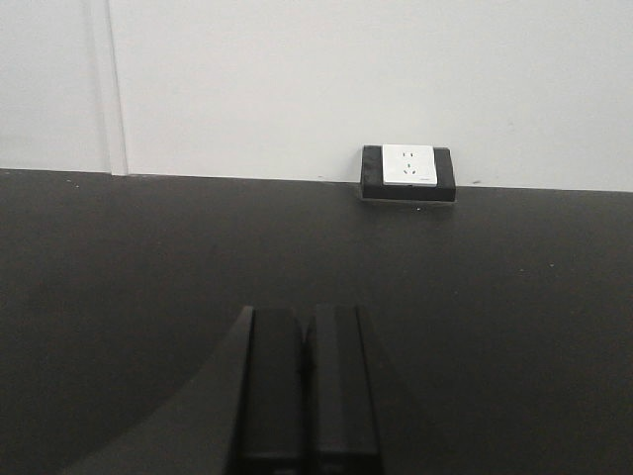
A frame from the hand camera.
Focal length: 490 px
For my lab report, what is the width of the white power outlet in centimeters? 8.3 cm
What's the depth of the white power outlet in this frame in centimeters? 78.6 cm
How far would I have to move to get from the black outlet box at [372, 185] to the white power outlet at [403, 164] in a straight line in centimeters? 6.4 cm
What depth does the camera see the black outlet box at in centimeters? 77.0 cm
